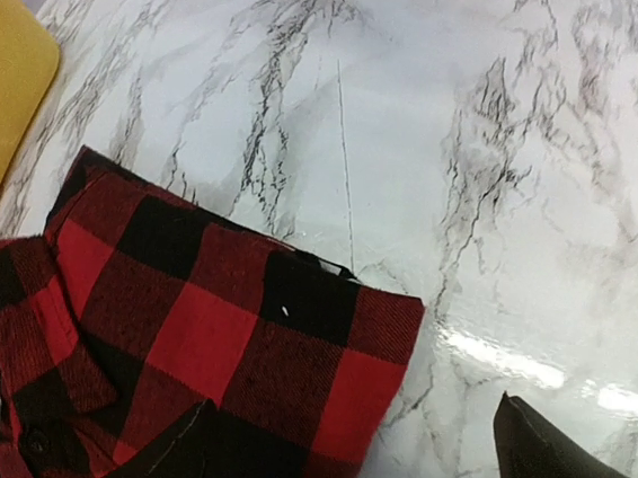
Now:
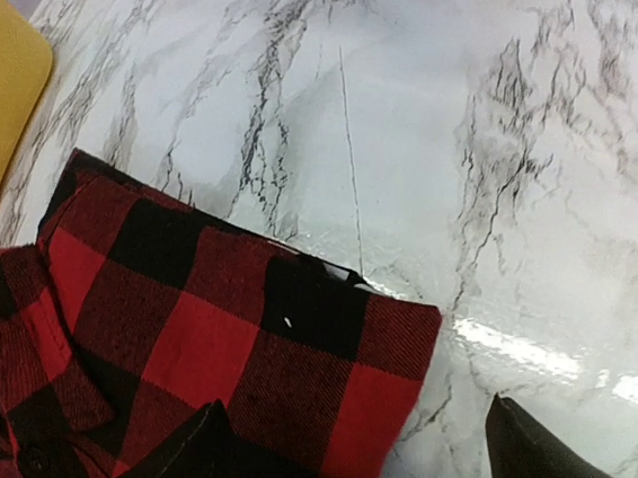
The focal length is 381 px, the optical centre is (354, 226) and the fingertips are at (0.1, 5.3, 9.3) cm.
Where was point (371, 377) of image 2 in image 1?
[360, 361]
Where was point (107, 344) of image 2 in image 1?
[113, 330]
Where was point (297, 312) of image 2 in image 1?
[293, 302]
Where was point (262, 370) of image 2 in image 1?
[259, 355]
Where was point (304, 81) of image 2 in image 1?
[304, 92]
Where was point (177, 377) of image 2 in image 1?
[179, 361]
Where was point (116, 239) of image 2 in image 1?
[124, 232]
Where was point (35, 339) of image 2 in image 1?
[42, 325]
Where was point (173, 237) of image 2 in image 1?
[178, 232]
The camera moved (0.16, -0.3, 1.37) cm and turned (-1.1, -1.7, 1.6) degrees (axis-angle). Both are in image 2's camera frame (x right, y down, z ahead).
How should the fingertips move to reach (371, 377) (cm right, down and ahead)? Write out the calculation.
Match in image 1: (360, 361)
Lens distortion: too large to triangulate
Estimated depth ~ 10.9 cm
Right of the camera ~ 0.5 cm
Down from the camera ~ 4.6 cm
Offset = (right, down, depth) - fingertips = (0.5, 4.6, 10.9) - (0.1, 5.3, 9.3) = (0.4, -0.7, 1.6) cm
Would closing now pinch that exact spot? no
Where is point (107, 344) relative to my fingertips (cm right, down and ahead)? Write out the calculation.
Match in image 1: (113, 330)
Lens distortion: too large to triangulate
Estimated depth ~ 12.2 cm
Right of the camera ~ -9.6 cm
Down from the camera ~ 4.6 cm
Offset = (right, down, depth) - fingertips = (-9.6, 4.6, 12.2) - (0.1, 5.3, 9.3) = (-9.7, -0.7, 2.9) cm
Would closing now pinch that exact spot? no
